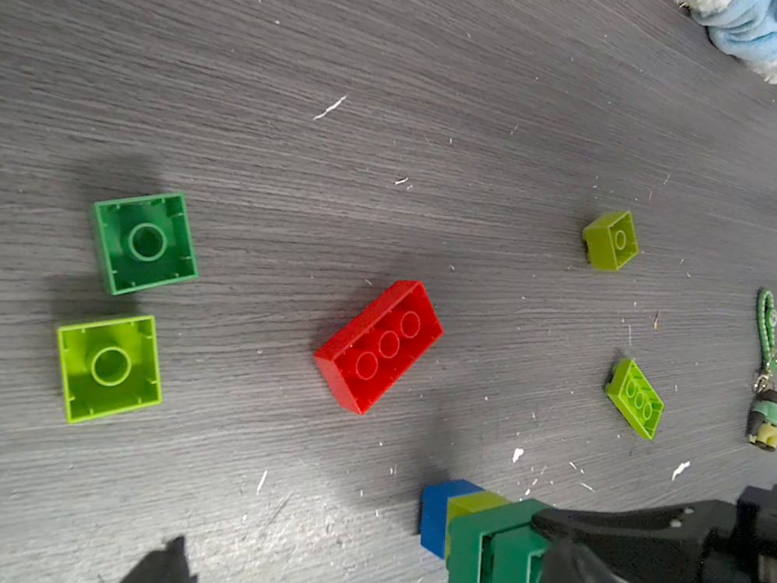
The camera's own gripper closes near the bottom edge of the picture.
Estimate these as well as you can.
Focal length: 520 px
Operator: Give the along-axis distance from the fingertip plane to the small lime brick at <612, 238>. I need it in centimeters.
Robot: The small lime brick at <612, 238> is 28.2 centimeters ahead.
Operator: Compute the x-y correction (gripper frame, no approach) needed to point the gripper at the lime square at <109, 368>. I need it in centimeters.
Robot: In the tool frame, pointing the fingers straight at the lime square at <109, 368> calls for a shift of 9.1 centimeters left and 2.5 centimeters down.
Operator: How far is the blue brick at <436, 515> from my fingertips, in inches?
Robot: I'd put it at 8.2 inches.
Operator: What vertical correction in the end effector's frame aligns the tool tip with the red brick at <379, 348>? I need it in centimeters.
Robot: For the arm to point straight at the red brick at <379, 348>, its up/down shift in the gripper's own frame is 5.3 centimeters down.
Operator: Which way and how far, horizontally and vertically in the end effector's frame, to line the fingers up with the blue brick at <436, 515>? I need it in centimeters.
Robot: To center the blue brick at <436, 515> on the tool axis, the gripper moves 4.4 centimeters right and 14.8 centimeters down.
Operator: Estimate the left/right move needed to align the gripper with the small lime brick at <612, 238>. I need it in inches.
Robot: 7.2 inches right, more or less.
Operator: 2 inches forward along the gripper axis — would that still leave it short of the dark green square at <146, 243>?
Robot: yes
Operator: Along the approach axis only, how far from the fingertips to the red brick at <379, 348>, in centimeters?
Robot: The red brick at <379, 348> is 15.3 centimeters ahead.
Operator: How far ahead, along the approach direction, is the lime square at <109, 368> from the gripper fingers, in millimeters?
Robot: Looks like 97 millimeters.
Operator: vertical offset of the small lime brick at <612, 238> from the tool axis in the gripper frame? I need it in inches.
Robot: The up/down move of the end effector in its own frame that lines it up with the small lime brick at <612, 238> is 2.0 inches down.
